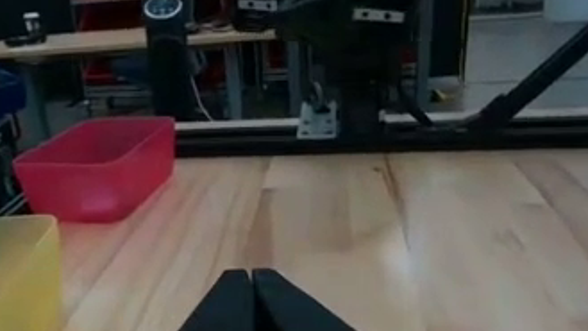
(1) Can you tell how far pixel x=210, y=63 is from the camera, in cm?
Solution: 366.7
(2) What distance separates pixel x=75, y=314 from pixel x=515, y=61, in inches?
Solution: 175.4
